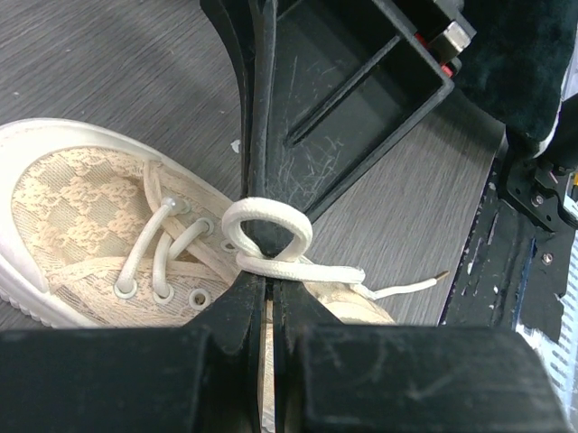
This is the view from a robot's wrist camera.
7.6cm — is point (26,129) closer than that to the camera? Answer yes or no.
no
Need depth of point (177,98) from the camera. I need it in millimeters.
258
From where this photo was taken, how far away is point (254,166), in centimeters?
11.9
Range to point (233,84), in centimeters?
28.3
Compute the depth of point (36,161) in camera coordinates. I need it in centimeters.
15.7
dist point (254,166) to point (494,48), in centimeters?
26.5
